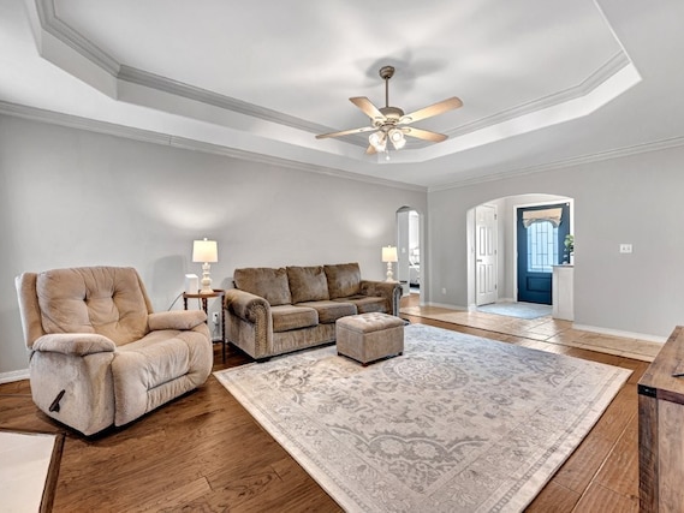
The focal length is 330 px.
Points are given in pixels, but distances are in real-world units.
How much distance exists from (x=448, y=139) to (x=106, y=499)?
4738 millimetres

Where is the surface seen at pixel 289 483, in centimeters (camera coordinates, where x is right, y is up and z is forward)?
(-28, -117, 168)

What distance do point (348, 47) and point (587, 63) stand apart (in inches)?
78.8

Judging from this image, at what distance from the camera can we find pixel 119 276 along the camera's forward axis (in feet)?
9.44

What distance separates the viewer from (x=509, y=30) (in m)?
2.37

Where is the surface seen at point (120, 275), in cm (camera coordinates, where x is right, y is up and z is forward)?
(-201, -17, 289)

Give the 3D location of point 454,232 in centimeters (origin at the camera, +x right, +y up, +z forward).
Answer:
(217, 47, 646)

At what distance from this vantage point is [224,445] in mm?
1995

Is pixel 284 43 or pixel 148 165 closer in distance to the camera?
pixel 284 43

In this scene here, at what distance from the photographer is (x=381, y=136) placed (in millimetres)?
2937

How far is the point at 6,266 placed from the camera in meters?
2.85

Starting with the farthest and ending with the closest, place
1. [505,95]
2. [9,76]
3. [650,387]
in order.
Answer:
[505,95] → [9,76] → [650,387]

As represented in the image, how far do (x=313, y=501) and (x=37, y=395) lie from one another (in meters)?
2.09

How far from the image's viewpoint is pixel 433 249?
6.87m

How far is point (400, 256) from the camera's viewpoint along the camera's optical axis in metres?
8.76

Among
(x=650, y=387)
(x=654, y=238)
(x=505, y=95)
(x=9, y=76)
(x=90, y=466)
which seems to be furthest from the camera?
(x=654, y=238)

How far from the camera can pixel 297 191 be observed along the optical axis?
4.90m

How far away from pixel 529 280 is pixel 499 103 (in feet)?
16.0

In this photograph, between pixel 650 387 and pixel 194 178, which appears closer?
pixel 650 387

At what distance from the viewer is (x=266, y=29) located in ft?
7.56

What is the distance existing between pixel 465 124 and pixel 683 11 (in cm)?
222

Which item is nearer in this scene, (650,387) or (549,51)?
(650,387)

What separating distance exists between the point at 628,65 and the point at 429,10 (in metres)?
1.82
